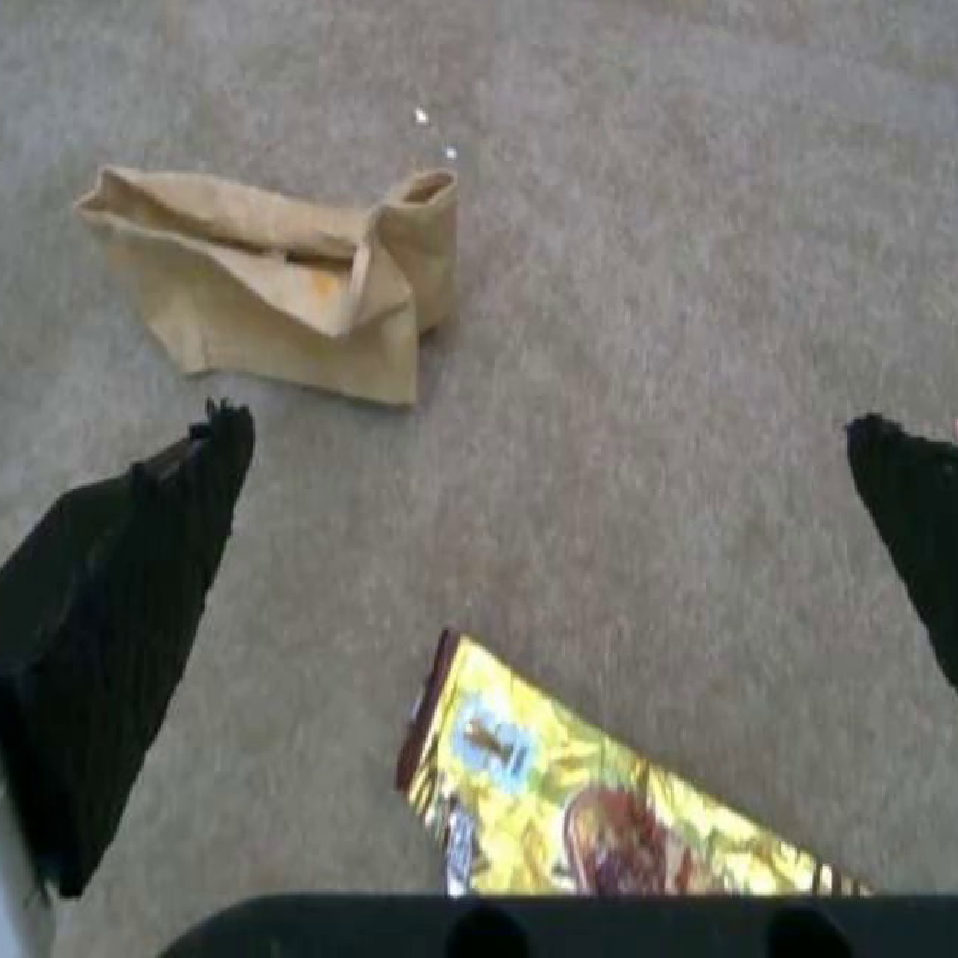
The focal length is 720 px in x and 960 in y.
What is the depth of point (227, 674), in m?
0.30
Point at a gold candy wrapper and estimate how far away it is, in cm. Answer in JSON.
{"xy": [585, 796], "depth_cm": 26.7}
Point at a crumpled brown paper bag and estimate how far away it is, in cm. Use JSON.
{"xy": [277, 276], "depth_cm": 31.0}
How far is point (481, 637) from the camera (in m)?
0.31
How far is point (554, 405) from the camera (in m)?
0.36
